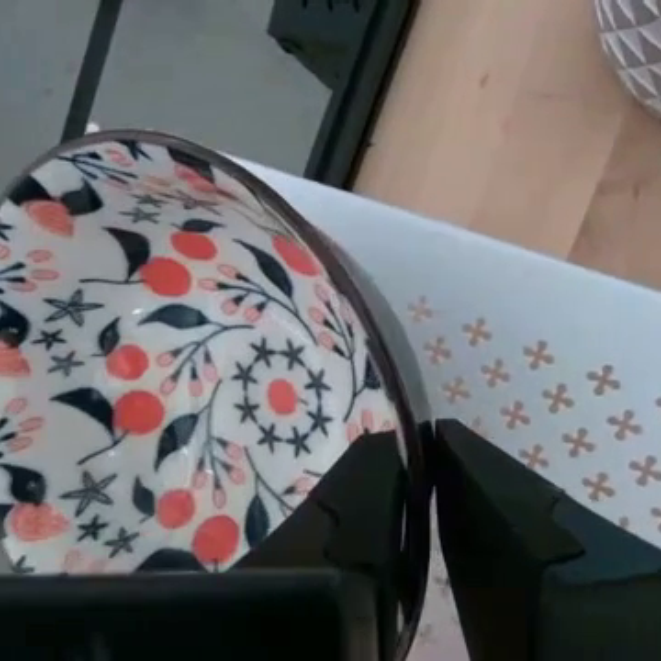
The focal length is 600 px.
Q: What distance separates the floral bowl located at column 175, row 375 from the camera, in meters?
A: Around 0.160 meters.
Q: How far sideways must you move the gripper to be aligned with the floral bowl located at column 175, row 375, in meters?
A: Close to 0.058 meters left.
